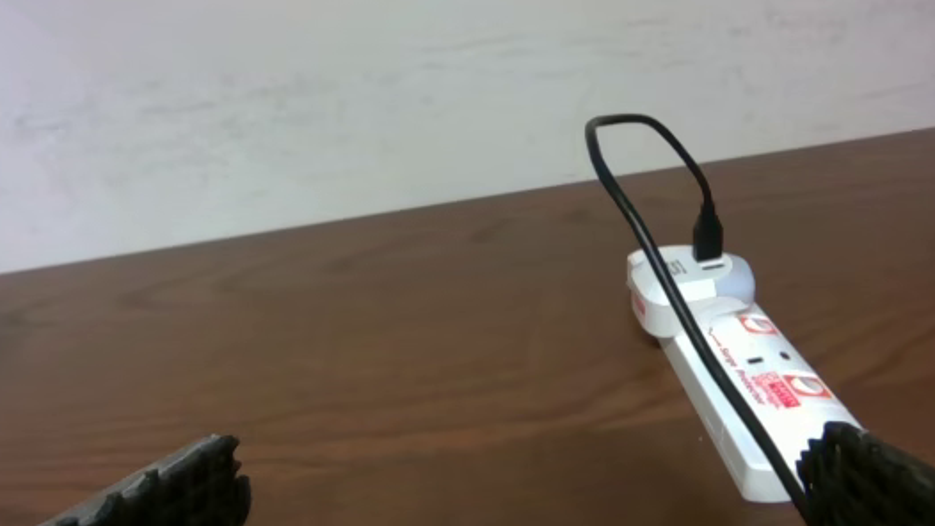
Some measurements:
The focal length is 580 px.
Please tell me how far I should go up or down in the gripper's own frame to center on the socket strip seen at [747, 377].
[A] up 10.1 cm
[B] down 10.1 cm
[B]
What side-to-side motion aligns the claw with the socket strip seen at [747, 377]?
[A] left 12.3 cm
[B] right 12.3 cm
[B]
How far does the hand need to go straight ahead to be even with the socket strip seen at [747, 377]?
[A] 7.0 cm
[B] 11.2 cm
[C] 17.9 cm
[C]
